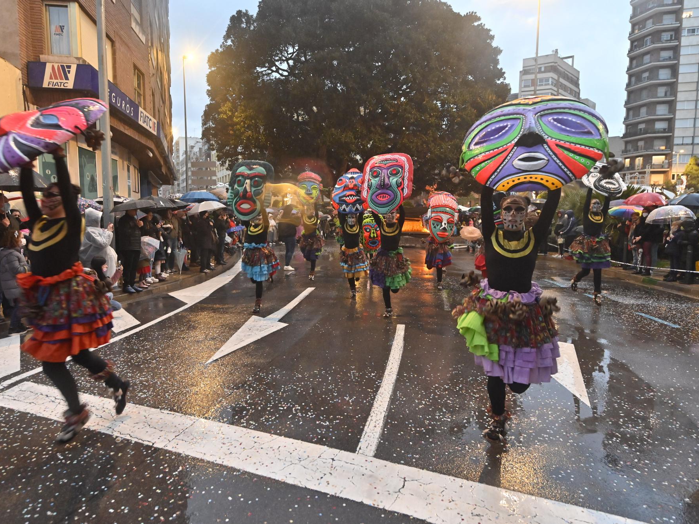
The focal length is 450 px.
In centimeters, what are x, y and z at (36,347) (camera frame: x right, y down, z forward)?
(-232, 64, 329)

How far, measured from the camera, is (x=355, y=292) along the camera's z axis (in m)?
9.39

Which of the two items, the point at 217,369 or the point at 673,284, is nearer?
the point at 217,369

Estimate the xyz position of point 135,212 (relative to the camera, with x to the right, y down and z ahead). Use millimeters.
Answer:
(-4573, -1050, 9519)

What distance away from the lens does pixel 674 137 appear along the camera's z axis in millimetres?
61676

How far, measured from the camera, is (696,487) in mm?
2950

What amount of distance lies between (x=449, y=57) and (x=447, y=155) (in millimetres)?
5469

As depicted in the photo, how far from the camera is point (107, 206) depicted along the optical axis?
33.0 feet

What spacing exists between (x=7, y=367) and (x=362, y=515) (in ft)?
14.9

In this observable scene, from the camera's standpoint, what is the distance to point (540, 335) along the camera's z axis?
3.28 meters

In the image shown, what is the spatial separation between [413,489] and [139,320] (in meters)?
5.82

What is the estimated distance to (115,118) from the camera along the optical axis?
15.7 meters

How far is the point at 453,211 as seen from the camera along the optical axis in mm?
10866

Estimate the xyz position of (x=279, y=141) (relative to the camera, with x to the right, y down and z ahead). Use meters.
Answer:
(-3.93, -6.79, 25.27)

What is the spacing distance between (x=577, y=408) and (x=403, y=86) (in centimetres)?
2298

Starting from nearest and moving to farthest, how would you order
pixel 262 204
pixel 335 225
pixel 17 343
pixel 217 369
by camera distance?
1. pixel 217 369
2. pixel 17 343
3. pixel 262 204
4. pixel 335 225

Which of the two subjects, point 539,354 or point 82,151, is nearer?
point 539,354

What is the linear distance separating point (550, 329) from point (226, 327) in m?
4.83

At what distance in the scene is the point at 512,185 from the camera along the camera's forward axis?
323cm

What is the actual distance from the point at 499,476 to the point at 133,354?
4.39 metres

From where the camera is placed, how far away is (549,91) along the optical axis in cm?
7663

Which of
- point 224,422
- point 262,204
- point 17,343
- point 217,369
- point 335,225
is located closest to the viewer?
point 224,422
